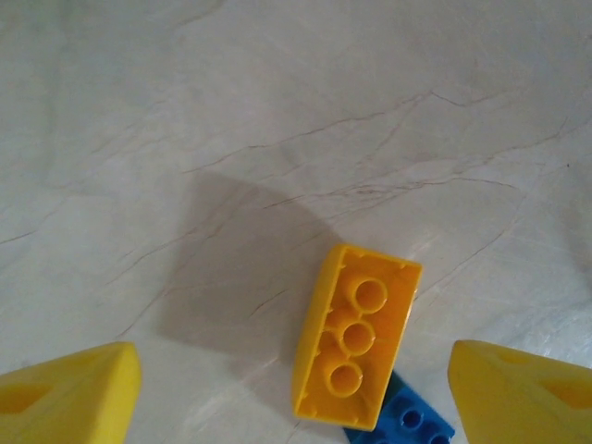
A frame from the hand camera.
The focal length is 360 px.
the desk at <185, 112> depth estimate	0.135 m
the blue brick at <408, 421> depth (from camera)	0.137 m
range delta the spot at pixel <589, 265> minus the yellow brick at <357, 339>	0.034 m
